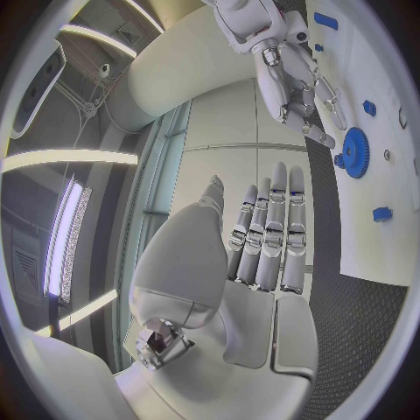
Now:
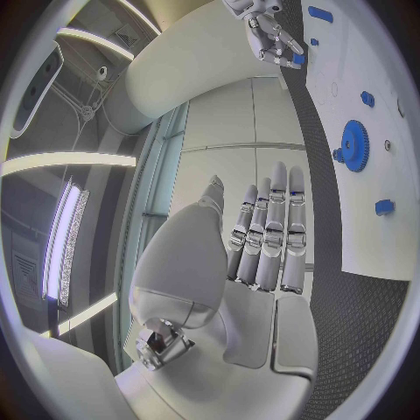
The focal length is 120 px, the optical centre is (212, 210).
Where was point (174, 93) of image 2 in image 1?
[176, 92]
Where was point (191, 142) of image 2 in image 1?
[192, 141]
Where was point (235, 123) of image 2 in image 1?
[237, 123]
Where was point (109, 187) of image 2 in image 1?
[110, 185]
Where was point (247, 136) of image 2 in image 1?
[248, 137]
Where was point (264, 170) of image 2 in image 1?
[264, 170]
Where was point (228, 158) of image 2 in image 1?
[230, 158]
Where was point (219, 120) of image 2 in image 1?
[221, 120]
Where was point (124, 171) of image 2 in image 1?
[126, 168]
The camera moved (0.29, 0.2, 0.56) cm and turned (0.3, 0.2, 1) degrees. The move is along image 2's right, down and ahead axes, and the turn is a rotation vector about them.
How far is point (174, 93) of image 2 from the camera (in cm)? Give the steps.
Same point in image 1: (176, 92)
Lens distortion: too large to triangulate
Depth by eye ≈ 100.9 cm
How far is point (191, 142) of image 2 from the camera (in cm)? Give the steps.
Same point in image 1: (192, 141)
Lens distortion: too large to triangulate
Depth by eye ≈ 121.5 cm
